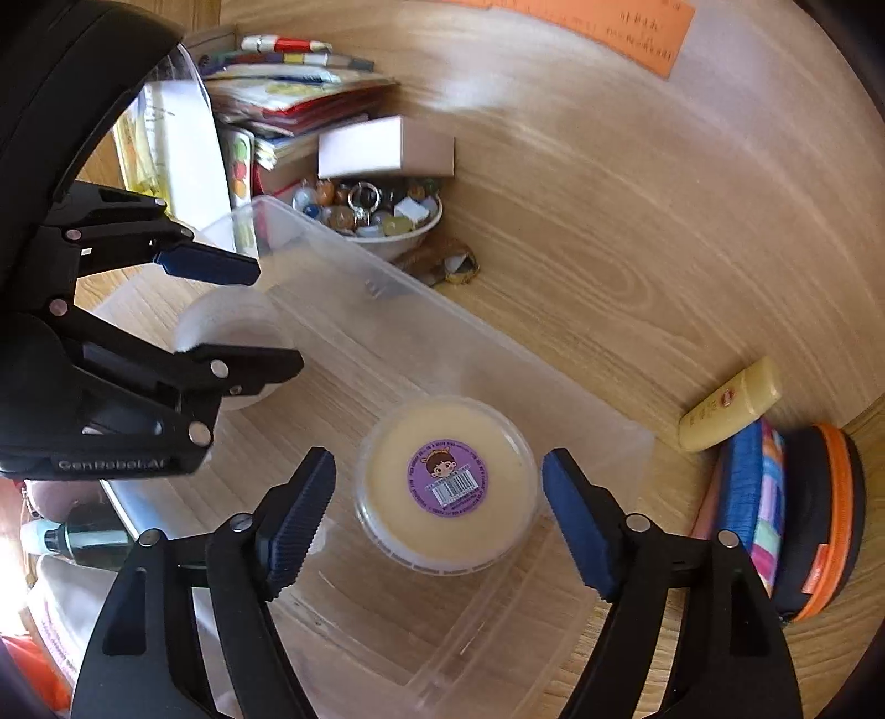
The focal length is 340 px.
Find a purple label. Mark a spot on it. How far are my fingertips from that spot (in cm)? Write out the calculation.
Where the fingertips would meet: at (440, 462), depth ≈ 12.9 cm
Purple label: at (447, 475), depth ≈ 11.8 cm
Forward = object depth − fingertip depth = 11.8 − 12.9 = -1.1 cm
Right of the fingertips ≈ 0.2 cm
Down from the fingertips ≈ 0.2 cm
Straight-line distance = √(forward² + right² + down²) = √((-1.1)² + 0.2² + 0.2²) = 1.1 cm
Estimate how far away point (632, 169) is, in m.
0.17
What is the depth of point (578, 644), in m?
0.14
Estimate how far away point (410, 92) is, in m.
0.20
